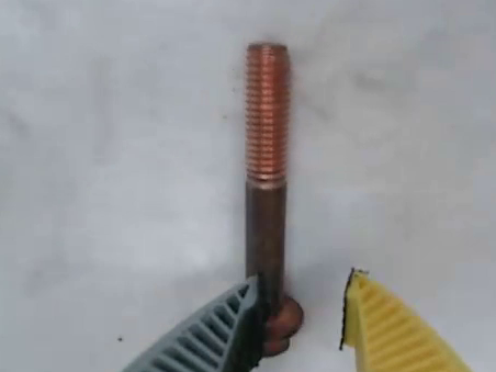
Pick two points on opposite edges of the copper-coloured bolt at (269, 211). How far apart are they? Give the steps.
Physical span ≈ 7.5 cm
Edges: (261, 43), (277, 354)
Span in pixels = √((277 − 261)² + (354 − 43)²) = 311 px
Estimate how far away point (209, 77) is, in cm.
11.2
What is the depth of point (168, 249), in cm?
12.9
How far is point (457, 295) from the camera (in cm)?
13.5
